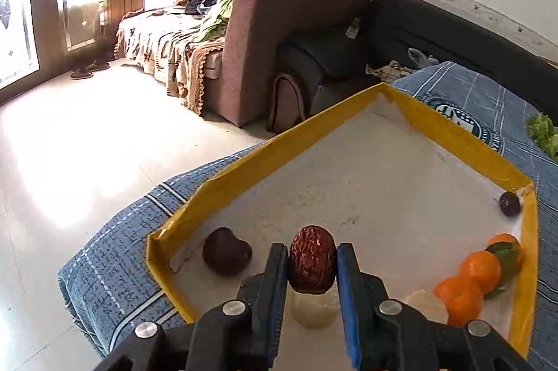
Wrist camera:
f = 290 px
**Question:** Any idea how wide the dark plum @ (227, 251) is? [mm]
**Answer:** Approx. 29 mm

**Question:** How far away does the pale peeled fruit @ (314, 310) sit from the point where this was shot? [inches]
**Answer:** Approx. 6 in

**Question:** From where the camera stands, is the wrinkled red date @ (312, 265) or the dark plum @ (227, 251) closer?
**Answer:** The wrinkled red date

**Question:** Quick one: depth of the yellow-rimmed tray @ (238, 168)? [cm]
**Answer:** Approx. 18 cm

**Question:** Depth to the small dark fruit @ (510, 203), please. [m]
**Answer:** Approx. 0.27 m

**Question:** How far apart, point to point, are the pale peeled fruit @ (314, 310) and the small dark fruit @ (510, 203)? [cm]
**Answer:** Approx. 25 cm

